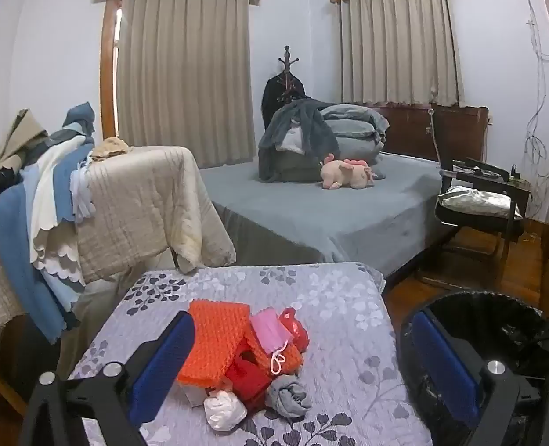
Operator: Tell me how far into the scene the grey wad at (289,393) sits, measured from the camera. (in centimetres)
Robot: 28.6cm.
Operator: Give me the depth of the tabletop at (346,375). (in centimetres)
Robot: 33.6cm.
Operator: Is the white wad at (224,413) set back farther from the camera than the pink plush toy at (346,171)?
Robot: No.
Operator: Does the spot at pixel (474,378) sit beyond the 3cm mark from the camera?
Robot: Yes.
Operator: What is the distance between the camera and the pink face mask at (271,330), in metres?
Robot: 0.350m.
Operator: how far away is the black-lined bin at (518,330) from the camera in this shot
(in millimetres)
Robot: 344mm.
